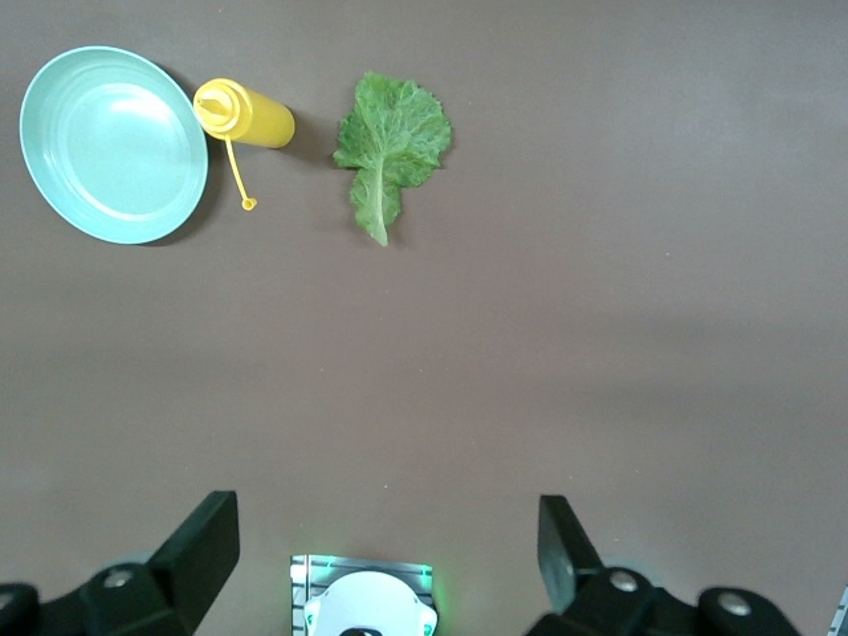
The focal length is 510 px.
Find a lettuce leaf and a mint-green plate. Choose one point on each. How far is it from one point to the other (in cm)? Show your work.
Lettuce leaf: pixel (391, 141), depth ≈ 53.6 cm
Mint-green plate: pixel (113, 143), depth ≈ 55.8 cm
Offset in the image plane ≈ 30.8 cm
Depth offset = 55.8 - 53.6 = 2.2 cm
Distance = sqrt(offset in the image plane^2 + depth offset^2) = sqrt(30.8^2 + 2.2^2) = 30.9 cm
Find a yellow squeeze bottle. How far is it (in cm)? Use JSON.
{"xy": [247, 115], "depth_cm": 42.2}
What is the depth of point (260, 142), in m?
0.48
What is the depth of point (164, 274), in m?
0.60
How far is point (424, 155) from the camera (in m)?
0.55
